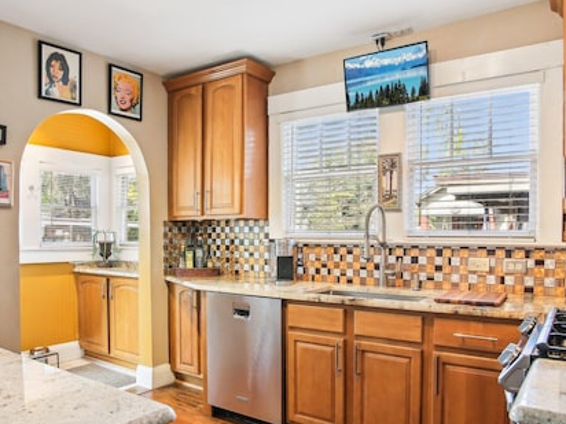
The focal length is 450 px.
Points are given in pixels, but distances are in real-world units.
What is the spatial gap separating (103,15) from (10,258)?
1602 millimetres

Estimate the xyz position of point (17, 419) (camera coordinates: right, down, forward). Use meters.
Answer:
(-0.52, 0.41, 0.85)

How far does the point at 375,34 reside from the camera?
9.94 feet

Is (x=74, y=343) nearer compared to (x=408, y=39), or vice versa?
(x=408, y=39)

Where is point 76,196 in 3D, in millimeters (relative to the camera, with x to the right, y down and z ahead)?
(-2165, -154, 4621)

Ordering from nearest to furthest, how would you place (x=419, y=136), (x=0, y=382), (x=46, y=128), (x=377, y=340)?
(x=0, y=382) → (x=377, y=340) → (x=419, y=136) → (x=46, y=128)

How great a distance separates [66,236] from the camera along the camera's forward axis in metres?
4.51

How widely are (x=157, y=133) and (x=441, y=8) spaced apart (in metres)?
2.30

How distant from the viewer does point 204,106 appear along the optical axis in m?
3.62

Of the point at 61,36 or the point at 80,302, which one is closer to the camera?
the point at 61,36

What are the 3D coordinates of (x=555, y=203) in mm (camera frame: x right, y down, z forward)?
(1486, -41, 2516)

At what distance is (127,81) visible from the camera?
3504 mm

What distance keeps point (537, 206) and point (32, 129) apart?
10.2 feet

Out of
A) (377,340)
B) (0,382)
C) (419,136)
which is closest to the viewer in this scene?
(0,382)

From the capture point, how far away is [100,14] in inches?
107

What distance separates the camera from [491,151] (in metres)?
2.73

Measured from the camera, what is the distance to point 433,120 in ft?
9.55

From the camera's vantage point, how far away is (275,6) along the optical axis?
2.66 metres

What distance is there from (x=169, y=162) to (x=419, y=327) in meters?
2.48

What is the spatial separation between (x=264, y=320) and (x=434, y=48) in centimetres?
203

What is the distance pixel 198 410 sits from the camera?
314 centimetres

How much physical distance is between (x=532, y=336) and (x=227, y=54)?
276 cm
